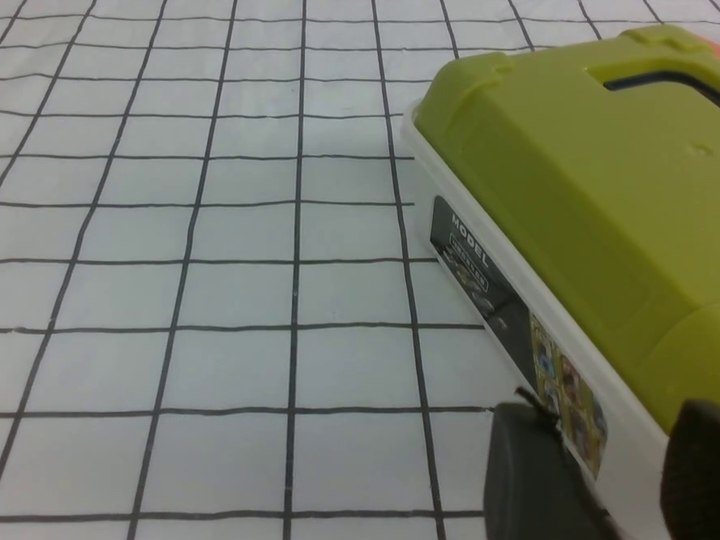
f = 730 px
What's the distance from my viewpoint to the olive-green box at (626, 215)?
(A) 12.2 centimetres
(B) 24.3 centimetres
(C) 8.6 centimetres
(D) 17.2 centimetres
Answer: B
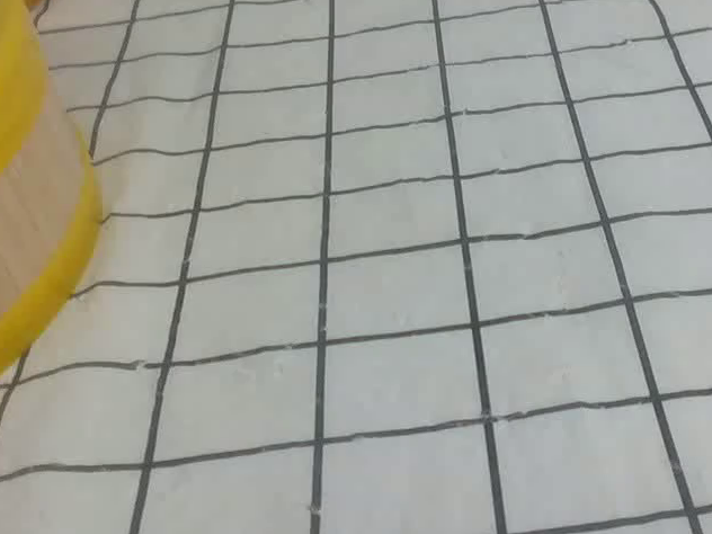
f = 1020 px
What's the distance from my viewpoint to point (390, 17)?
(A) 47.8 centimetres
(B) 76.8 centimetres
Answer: A
